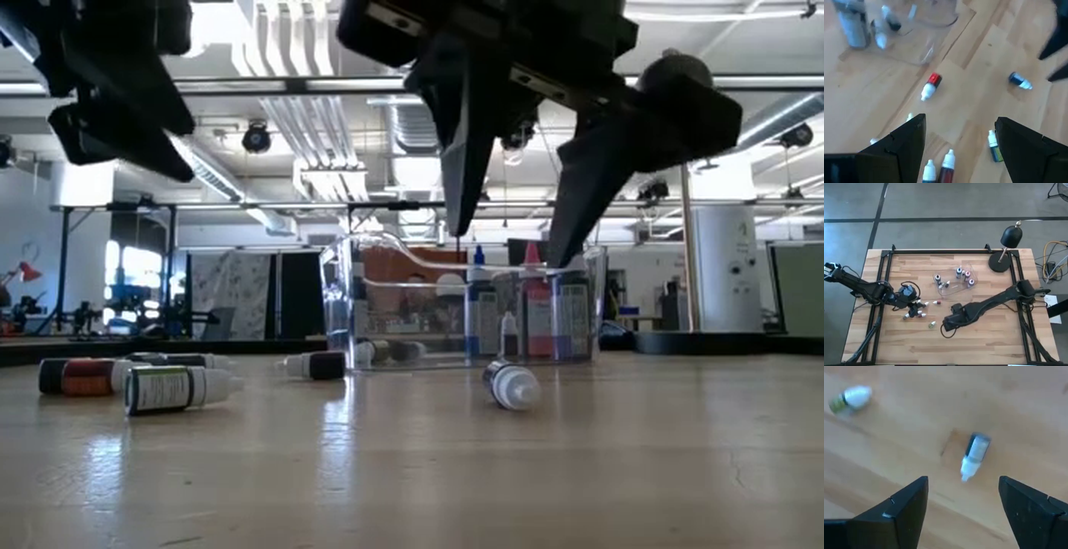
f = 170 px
Prompt: my fingertips and the blue-capped bottle at (973, 455): how far apart?
Response: Something like 2.0 in.

